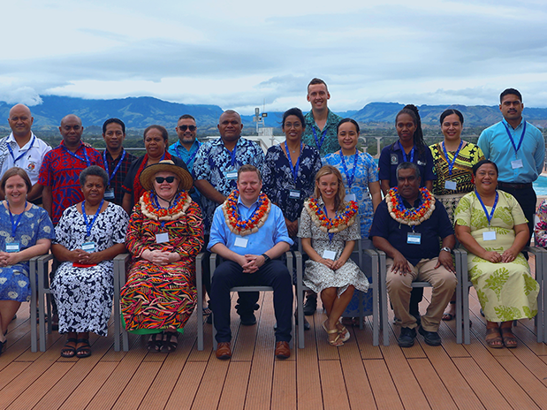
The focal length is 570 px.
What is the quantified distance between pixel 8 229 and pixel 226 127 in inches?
68.7

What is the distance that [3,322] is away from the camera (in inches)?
164

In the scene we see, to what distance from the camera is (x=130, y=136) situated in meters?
5.71

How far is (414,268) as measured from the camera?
13.6 feet

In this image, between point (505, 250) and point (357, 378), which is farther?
point (505, 250)

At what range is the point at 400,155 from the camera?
446cm

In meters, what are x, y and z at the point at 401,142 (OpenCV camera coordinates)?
(1.00, -0.49, 4.42)

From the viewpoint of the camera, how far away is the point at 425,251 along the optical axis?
417 cm

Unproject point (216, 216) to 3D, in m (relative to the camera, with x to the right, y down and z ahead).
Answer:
(-0.42, 0.09, 4.19)

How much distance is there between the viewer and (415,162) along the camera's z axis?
439 centimetres

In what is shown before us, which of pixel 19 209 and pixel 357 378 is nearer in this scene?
pixel 357 378

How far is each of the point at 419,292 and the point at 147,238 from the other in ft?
6.83

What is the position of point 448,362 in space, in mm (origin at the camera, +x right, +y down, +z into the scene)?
(1126, 1013, 3647)

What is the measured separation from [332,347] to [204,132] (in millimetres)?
4166

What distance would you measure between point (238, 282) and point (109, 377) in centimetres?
102

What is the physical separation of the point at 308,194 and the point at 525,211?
1.79 m

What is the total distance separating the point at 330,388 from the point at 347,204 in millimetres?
1422

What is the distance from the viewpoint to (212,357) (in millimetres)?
3897

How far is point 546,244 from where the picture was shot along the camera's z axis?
4108 mm

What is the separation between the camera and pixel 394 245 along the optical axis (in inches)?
164
